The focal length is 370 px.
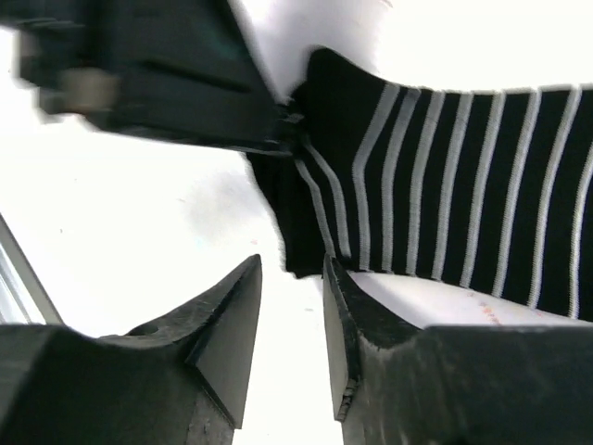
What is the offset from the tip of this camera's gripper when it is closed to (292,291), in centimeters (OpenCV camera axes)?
(0.0, 1.7, 3.1)

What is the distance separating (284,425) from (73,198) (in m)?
0.204

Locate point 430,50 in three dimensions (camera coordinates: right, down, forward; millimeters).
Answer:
(53, -71, 152)

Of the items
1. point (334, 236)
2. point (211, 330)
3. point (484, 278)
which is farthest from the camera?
point (334, 236)

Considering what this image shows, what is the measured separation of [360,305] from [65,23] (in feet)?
0.324

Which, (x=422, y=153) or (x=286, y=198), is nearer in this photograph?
(x=422, y=153)

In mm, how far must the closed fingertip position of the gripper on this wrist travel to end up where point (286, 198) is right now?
38

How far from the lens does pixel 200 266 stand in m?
0.205

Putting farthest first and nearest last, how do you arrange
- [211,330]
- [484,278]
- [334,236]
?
[334,236] → [484,278] → [211,330]

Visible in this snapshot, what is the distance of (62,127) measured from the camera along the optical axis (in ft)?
0.842

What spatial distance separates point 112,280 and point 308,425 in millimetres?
153

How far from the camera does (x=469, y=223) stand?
143 mm

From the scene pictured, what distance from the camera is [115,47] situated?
0.313ft

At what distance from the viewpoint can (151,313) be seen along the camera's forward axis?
0.221m

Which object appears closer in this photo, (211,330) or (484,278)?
(211,330)

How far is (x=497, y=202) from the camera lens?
0.139 m

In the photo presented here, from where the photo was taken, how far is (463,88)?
0.146 m

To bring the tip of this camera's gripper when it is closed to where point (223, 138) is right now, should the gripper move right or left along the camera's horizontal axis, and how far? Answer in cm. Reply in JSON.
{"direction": "left", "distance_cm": 2.5}

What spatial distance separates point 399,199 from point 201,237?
0.366 ft

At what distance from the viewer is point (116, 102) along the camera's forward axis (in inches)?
3.91

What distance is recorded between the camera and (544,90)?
0.133 metres

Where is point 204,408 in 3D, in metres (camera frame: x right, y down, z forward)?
(-0.021, 0.039, 0.076)

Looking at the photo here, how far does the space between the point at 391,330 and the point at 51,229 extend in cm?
27.7

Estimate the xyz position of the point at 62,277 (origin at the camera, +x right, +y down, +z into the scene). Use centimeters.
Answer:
(-17.3, 4.1, 25.8)

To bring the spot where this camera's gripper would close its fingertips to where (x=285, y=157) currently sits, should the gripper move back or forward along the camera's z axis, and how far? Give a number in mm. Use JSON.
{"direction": "forward", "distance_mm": 22}

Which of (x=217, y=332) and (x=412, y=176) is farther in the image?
(x=412, y=176)

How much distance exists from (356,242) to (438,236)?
3.5 cm
